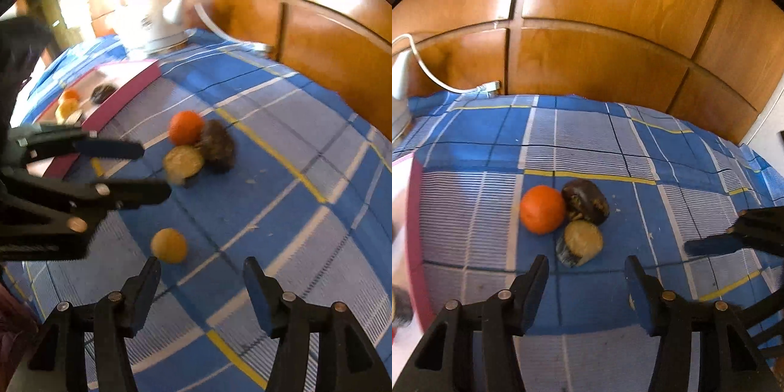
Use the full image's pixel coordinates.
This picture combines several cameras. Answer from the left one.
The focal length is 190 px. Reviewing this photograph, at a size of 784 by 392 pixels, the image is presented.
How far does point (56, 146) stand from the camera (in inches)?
4.21

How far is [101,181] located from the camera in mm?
91

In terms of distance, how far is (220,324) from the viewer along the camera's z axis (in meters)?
0.115

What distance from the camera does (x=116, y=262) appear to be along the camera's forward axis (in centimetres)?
14.3

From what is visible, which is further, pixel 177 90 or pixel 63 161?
pixel 177 90

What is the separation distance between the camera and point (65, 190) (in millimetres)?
74

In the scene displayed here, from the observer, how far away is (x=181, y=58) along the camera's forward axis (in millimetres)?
294

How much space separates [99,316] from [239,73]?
334 mm

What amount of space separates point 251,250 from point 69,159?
223 mm

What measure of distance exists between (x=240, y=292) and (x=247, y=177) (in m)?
0.103

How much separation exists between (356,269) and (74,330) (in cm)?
21.5

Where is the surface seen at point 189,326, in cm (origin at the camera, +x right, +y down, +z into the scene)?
(-0.6, 10.0, 11.6)

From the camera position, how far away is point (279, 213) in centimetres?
15.1

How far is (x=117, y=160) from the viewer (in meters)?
0.190

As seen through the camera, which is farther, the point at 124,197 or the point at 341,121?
the point at 341,121

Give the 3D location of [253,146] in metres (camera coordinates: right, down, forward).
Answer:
(0.060, -0.052, 0.183)

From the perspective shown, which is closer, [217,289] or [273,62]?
[217,289]
